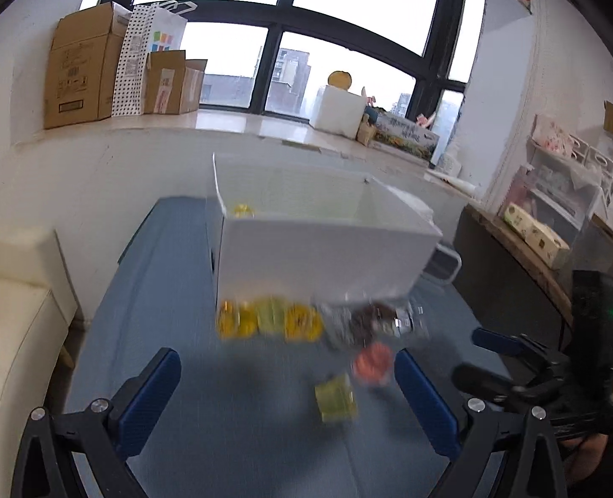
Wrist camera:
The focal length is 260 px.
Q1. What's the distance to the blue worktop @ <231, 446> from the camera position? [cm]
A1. The depth is 15.3 cm.

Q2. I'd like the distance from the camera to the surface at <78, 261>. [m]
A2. 0.541 m from the camera.

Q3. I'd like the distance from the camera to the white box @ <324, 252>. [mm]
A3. I'd estimate 263 mm.

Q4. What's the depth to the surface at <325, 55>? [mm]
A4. Depth: 881 mm.

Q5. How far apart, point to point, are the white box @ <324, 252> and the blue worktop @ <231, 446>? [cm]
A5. Estimated: 20.1 cm.

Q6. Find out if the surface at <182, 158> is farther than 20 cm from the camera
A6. yes

